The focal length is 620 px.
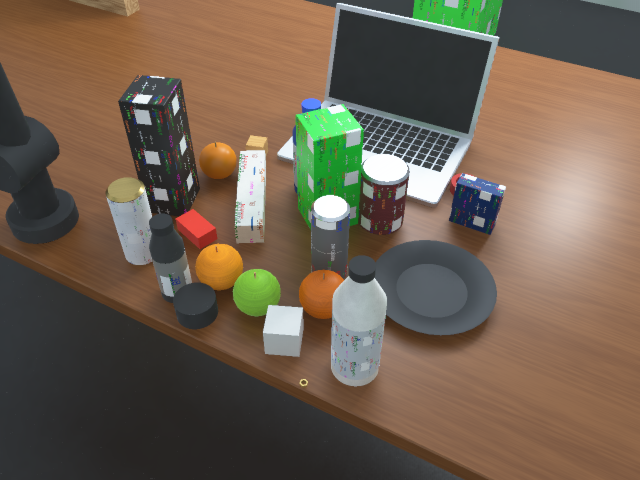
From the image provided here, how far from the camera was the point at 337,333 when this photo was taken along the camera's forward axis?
728 millimetres

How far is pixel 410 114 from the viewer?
117.7 cm

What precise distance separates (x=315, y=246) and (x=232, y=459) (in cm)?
102.7

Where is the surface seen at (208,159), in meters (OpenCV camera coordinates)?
(-0.188, -0.136, 1.040)

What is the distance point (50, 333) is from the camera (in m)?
1.967

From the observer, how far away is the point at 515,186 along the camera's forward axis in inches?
42.12

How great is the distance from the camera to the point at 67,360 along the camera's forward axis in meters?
1.895

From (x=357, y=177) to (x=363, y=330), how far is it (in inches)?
11.81

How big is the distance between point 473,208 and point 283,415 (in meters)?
1.031

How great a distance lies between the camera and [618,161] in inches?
44.15

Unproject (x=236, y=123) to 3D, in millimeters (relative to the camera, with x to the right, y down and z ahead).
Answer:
(-163, -227, 1204)

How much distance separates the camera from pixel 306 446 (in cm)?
169.8

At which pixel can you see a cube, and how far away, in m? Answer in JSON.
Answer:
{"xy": [283, 330], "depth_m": 0.791}

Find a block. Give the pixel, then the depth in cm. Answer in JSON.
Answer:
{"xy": [196, 228], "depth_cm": 95.7}

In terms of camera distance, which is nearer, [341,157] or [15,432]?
[341,157]

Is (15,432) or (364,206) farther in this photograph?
(15,432)

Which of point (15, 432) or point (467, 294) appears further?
point (15, 432)

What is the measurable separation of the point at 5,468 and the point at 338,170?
1349 mm

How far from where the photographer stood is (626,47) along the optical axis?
131.31 inches
